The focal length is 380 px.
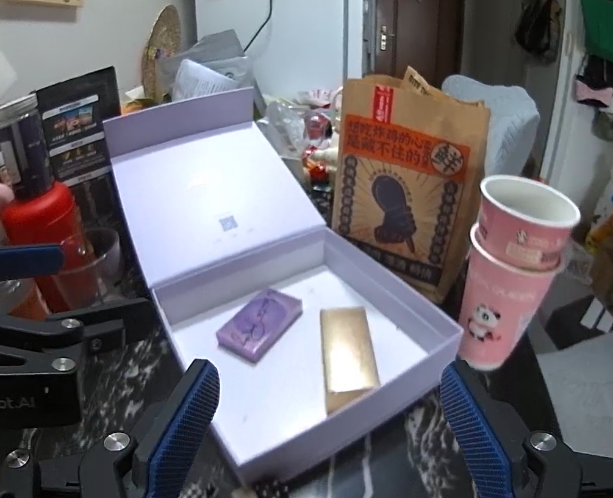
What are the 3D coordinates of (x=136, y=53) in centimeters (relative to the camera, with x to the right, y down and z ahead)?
(-45.2, -51.5, 82.1)

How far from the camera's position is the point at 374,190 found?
0.396 metres

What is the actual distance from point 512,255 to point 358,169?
0.648 feet

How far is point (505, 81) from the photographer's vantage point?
2.287m

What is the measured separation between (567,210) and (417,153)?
15.4 cm

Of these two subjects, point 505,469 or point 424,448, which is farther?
point 424,448

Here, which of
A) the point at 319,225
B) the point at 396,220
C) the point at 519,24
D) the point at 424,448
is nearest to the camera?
the point at 424,448

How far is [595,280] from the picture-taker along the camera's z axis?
55.45 inches

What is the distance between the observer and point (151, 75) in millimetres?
667

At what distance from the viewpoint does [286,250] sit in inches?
17.12

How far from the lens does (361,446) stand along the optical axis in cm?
27.2

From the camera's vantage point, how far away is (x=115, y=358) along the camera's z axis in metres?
0.354

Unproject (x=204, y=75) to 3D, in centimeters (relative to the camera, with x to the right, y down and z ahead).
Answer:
(-18.9, -31.4, 61.4)

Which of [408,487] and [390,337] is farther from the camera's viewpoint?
[390,337]

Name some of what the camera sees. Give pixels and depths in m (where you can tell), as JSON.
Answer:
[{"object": "brown paper bag", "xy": [405, 177], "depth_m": 0.369}, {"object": "red bottle", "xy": [42, 238]}, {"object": "open lilac gift box", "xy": [436, 323], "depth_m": 0.328}, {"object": "purple palette", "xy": [260, 324], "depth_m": 0.369}, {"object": "gold rectangular box", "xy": [349, 359], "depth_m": 0.301}]

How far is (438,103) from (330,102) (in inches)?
26.60

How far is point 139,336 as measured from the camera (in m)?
0.144

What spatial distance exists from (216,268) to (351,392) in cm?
19.9
